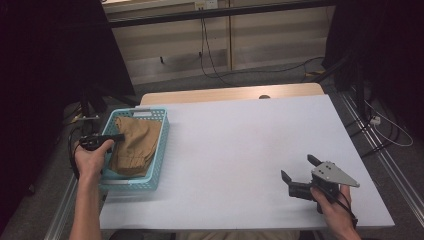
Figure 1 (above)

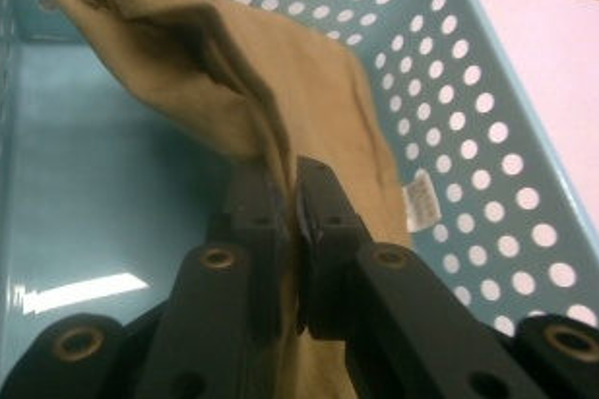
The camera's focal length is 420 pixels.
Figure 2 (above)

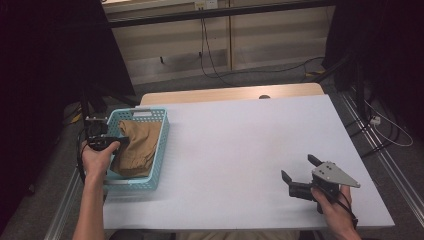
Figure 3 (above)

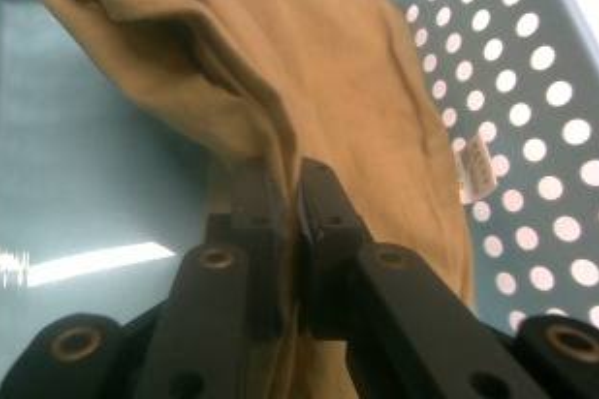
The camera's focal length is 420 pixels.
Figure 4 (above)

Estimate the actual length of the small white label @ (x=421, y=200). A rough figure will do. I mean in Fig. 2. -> That's around 3 centimeters.
